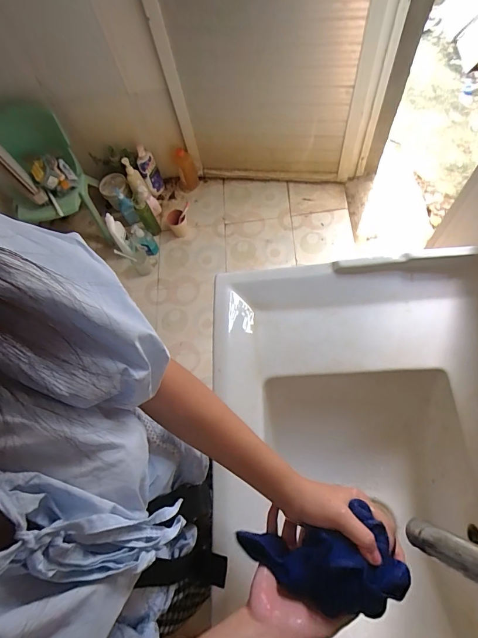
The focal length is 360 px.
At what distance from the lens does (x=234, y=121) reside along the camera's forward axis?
4.779ft

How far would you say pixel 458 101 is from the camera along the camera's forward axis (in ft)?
5.83

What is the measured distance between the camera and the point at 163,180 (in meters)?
1.66

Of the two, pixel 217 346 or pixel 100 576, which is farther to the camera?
pixel 217 346

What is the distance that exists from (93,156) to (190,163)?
1.356 ft

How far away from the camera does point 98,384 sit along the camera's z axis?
0.769ft

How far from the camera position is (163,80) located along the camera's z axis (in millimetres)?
1277

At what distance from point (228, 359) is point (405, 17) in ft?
3.71

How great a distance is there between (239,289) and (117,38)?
1123 millimetres

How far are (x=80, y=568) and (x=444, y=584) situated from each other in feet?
1.76

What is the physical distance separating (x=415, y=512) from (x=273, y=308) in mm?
382

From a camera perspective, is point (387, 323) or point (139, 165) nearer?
point (387, 323)

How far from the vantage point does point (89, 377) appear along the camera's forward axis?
0.751 feet

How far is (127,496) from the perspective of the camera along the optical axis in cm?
25.0

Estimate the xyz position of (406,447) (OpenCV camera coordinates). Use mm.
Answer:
(262, 201, 561)

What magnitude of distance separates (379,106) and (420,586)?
1369 millimetres

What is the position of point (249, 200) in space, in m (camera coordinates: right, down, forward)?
(0.048, -0.526, 1.589)

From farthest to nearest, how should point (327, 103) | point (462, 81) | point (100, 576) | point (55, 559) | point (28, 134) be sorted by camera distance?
1. point (462, 81)
2. point (28, 134)
3. point (327, 103)
4. point (100, 576)
5. point (55, 559)

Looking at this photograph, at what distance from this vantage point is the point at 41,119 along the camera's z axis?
1370mm

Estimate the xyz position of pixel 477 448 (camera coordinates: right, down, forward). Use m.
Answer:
(0.343, 0.187, 0.516)

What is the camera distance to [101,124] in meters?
1.46

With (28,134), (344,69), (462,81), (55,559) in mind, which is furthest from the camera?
(462,81)

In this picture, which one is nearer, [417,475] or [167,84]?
[417,475]
